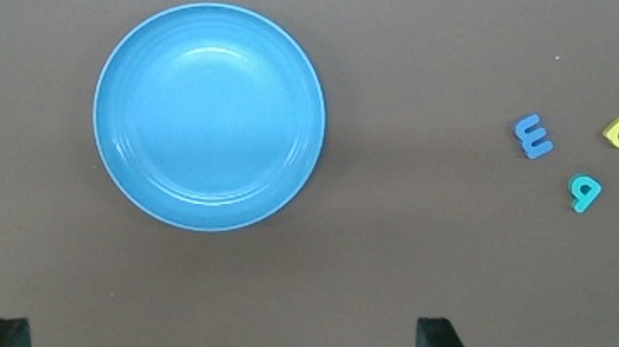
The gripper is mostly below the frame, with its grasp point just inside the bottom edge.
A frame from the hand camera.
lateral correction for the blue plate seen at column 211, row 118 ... Left by 3.9 cm
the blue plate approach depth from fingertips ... 41.6 cm
